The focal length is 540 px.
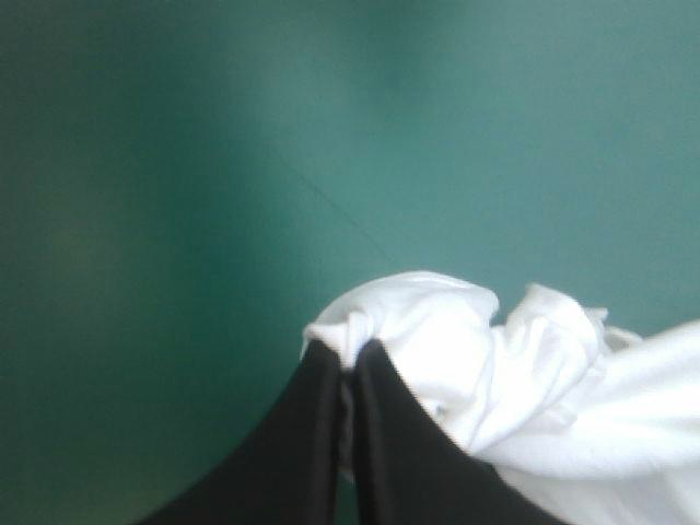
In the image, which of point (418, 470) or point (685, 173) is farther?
point (685, 173)

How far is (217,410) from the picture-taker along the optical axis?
1.043ft

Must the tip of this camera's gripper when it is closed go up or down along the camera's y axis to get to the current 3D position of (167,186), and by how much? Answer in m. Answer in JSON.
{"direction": "up", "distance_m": 0.067}

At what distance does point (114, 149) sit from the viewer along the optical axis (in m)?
0.40

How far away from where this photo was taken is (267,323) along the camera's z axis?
13.35 inches

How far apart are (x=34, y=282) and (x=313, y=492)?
1.175 ft

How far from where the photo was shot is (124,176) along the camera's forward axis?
0.39 m

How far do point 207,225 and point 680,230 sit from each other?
31.5 centimetres

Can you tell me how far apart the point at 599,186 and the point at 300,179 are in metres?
0.21

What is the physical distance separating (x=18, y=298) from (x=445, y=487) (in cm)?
36.8

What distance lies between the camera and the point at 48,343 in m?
0.34

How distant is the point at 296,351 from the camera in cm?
33.1

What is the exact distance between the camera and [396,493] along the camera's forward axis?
64mm

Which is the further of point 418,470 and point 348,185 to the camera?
point 348,185

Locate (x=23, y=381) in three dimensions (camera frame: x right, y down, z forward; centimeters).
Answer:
(-19.6, 8.9, 33.3)

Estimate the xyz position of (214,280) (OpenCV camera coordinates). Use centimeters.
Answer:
(-8.5, 2.9, 35.4)

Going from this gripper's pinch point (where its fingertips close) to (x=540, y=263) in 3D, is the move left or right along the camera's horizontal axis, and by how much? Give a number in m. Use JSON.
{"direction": "right", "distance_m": 0.125}

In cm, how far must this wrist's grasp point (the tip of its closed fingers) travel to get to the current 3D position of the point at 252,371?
22.0

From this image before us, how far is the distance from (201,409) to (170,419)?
1.9cm

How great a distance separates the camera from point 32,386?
0.33 metres

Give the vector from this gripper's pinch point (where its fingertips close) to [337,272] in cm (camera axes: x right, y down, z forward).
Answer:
(-0.7, -0.7, 23.4)

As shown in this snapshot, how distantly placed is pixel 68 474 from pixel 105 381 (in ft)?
0.17

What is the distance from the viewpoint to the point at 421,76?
0.42 metres

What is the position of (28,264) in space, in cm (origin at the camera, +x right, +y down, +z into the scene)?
(-21.2, 1.9, 36.6)
